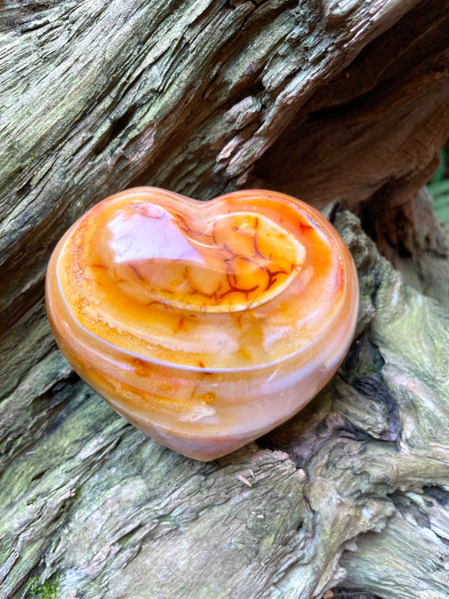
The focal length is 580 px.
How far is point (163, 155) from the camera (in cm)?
17.7
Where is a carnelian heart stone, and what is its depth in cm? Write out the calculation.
Location: (203, 311)
Opposite edges: (46, 298), (355, 323)
Apparent size = sqrt((355 - 46)^2 + (323 - 298)^2) = 310 px
Physical size ≈ 7.4 cm
Depth = focal length * physical size / apparent size = 580 * 7.4 / 310 = 13.8 cm
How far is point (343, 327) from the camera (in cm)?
14.6
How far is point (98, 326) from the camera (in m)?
0.137
